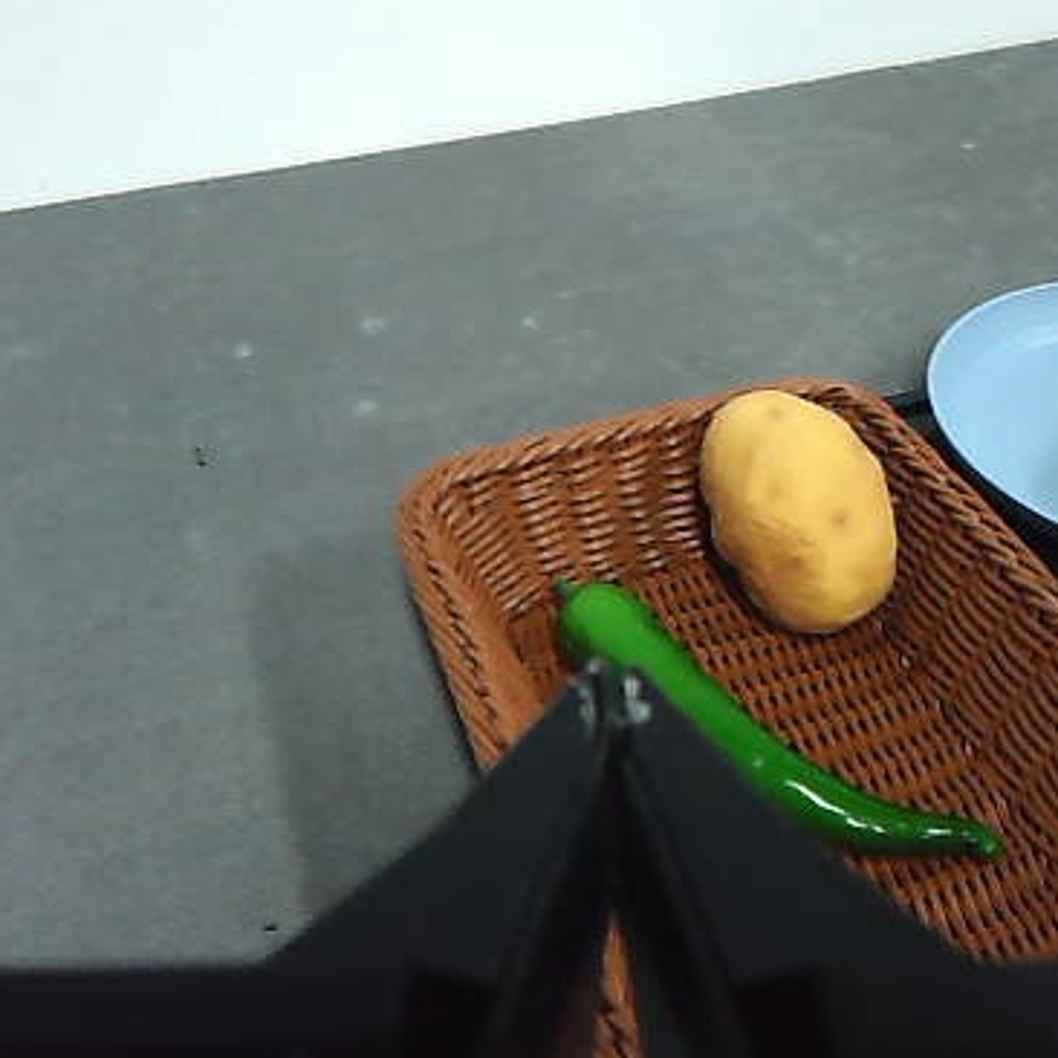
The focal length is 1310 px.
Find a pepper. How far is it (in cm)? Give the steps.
Pixel: (605, 625)
Edge pixels: (562, 607), (931, 851)
Apparent span = sqrt((931 - 562)^2 + (851 - 607)^2) = 442 px
True span ≈ 14.2 cm
Distance = focal length * true span / apparent span = 1310 * 14.2 / 442 = 42.1 cm
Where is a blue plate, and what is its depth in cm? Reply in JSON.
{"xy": [1030, 365], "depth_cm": 62.5}
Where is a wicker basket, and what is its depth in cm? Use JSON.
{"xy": [978, 698], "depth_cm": 43.9}
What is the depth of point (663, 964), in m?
0.096
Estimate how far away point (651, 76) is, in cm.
85.7
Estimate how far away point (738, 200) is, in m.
0.765
